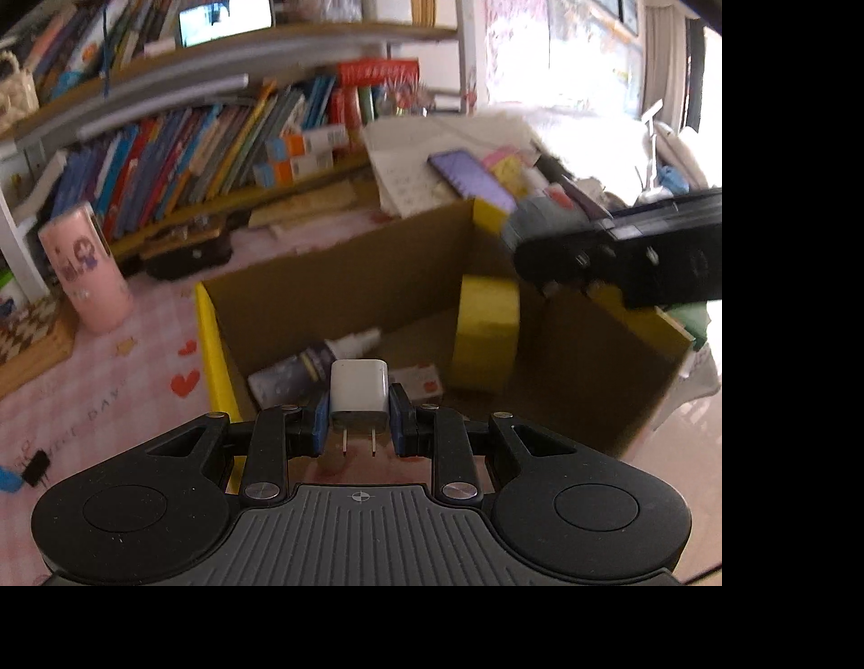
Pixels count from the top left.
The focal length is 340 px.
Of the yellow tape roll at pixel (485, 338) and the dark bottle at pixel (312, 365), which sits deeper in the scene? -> the dark bottle
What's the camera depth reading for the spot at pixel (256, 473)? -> 6.6 centimeters
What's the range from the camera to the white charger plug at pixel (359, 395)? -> 13.1 centimeters
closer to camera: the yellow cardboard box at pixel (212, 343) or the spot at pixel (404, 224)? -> the yellow cardboard box at pixel (212, 343)
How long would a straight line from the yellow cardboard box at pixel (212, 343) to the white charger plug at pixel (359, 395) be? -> 8.9 centimeters
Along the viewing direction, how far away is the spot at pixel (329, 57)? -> 61.4 centimeters
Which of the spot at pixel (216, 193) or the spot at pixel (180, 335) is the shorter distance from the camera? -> the spot at pixel (180, 335)
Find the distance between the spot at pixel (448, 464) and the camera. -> 7.0 centimeters
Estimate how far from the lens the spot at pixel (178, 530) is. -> 4.4 centimeters
